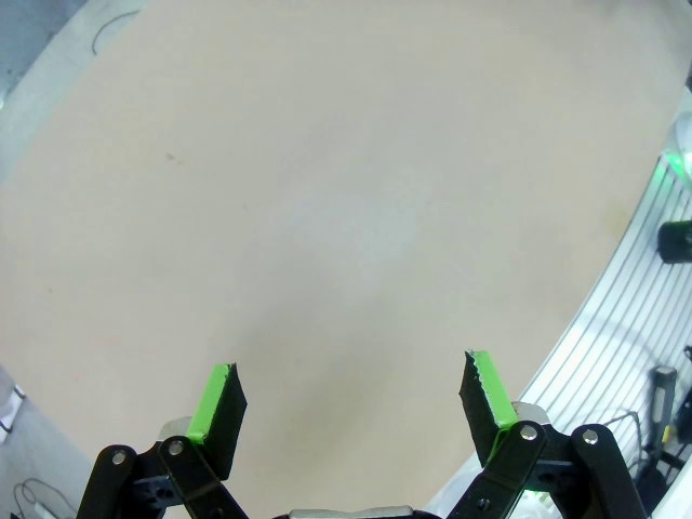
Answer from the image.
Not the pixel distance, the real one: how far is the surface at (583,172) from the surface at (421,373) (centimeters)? ~29.4 centimeters
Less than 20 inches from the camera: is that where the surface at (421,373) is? yes
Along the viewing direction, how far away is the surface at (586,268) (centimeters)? 38.9 centimeters, roughly.
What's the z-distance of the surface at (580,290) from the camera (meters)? The camera is 0.387 meters from the surface at (580,290).
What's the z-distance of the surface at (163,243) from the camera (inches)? About 13.6 inches from the camera.
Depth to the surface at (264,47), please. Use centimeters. I'd say 35.4 centimeters.
